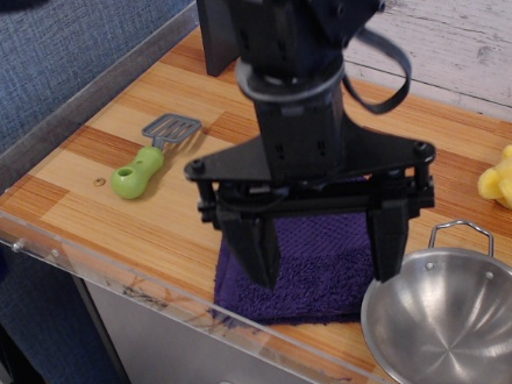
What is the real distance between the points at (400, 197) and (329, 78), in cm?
6.3
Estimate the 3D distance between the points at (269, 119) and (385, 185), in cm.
5.8
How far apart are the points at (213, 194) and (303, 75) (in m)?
0.08
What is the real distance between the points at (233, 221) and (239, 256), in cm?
2.2
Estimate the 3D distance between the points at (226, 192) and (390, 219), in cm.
6.9
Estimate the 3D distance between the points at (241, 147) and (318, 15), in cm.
8.7
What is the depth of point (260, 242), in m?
0.31
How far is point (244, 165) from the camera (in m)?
0.29
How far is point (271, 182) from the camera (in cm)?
28.2
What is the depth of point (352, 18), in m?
0.24
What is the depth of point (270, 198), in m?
0.30
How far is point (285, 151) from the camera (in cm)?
27.1
